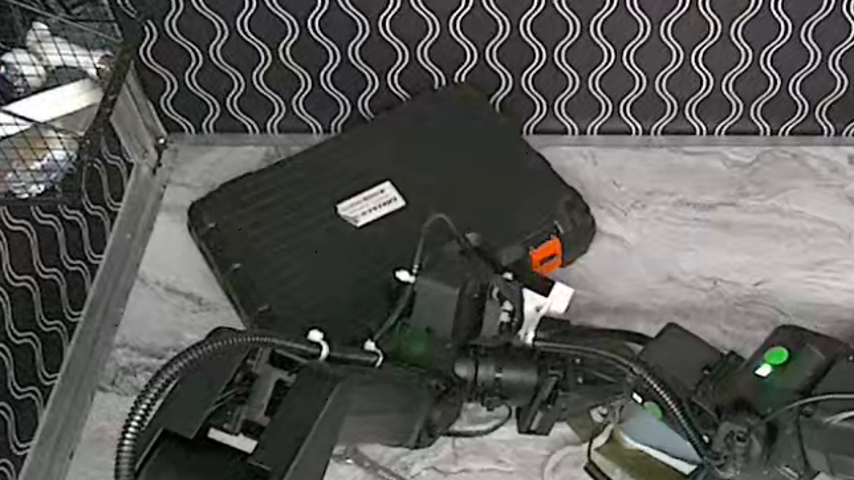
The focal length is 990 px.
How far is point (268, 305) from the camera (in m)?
0.982
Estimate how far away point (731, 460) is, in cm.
61.7
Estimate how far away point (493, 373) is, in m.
0.850
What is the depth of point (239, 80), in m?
1.213
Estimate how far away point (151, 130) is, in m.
1.239
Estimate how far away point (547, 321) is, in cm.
87.3
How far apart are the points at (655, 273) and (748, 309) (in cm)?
11.0
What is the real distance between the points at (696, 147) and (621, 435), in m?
0.464
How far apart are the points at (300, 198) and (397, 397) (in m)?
0.441
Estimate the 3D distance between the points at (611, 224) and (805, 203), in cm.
23.3
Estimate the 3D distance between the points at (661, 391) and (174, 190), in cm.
75.7
